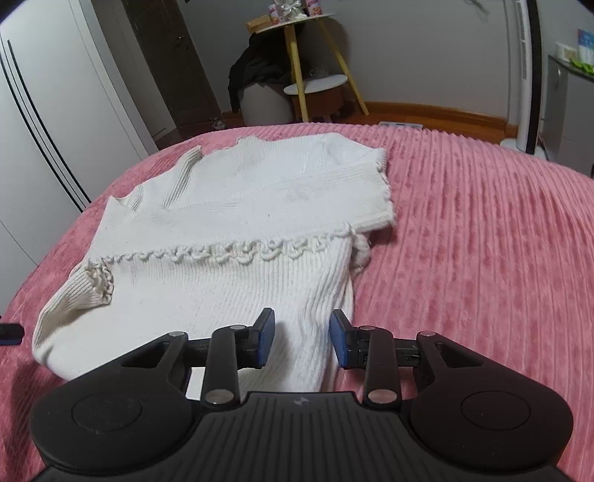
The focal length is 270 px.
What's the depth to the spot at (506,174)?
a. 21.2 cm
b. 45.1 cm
a
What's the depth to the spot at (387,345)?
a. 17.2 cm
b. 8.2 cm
b
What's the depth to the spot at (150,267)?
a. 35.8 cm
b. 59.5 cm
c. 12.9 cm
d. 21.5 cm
d
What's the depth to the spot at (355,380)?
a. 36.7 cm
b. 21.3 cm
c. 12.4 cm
c
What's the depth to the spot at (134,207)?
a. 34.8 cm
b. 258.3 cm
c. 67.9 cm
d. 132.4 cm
a
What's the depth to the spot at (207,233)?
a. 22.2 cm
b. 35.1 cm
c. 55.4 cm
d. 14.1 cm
a
